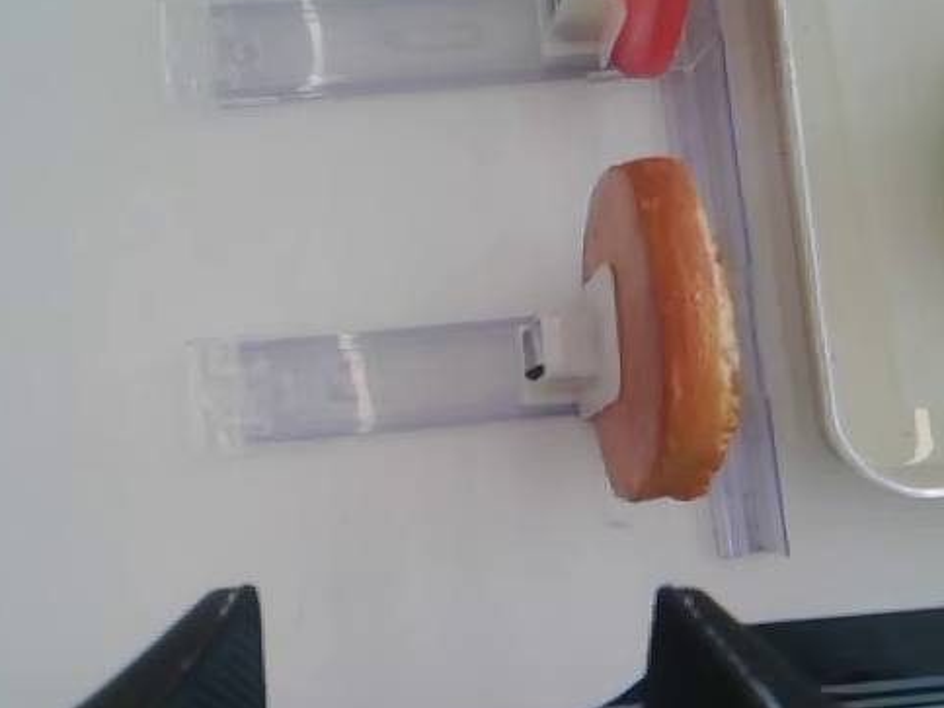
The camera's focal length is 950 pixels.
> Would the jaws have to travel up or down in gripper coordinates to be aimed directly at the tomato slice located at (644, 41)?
up
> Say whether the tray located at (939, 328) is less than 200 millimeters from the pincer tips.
no
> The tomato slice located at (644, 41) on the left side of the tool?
no
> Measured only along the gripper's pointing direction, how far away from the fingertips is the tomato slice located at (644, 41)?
~196 millimeters
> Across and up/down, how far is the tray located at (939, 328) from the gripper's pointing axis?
166 millimeters to the right / 24 millimeters down
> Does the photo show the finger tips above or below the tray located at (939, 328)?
below
